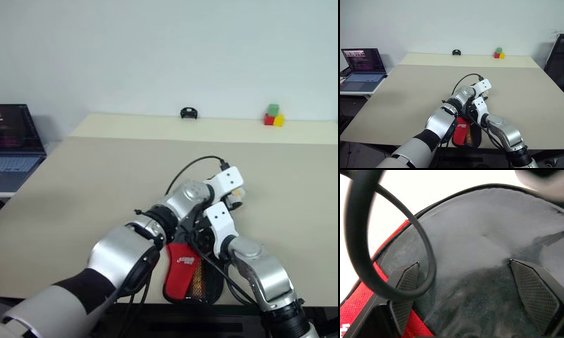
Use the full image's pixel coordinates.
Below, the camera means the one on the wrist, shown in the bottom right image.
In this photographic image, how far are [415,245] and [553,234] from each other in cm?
11.3

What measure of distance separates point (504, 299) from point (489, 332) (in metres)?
0.02

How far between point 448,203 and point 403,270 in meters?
0.09

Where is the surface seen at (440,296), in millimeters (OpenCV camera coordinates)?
(-7, 29, 95)

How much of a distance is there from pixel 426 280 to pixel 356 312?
0.05 m

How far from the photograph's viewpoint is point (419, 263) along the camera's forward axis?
10.1 centimetres

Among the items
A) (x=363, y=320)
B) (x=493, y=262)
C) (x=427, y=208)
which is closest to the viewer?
(x=363, y=320)

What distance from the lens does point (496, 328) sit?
84mm

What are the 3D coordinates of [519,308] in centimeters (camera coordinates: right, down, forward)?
(4.4, 3.5, 8.7)

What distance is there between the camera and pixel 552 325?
0.06m

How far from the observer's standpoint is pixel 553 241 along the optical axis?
0.352 feet

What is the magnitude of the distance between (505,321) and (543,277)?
36 millimetres

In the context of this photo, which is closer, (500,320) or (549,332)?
(549,332)

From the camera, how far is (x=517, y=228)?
0.11 m

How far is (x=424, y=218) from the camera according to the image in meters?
0.14

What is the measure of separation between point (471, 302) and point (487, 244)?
47 mm

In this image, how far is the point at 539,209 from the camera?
0.391 ft

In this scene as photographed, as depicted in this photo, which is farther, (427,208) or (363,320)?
(427,208)

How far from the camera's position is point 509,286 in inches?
3.74

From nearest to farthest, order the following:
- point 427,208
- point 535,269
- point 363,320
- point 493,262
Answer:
1. point 363,320
2. point 535,269
3. point 493,262
4. point 427,208

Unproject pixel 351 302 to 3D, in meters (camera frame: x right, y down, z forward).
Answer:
(-0.063, 0.031, 0.087)

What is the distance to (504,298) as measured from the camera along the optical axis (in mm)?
91

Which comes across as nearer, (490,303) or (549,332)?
(549,332)
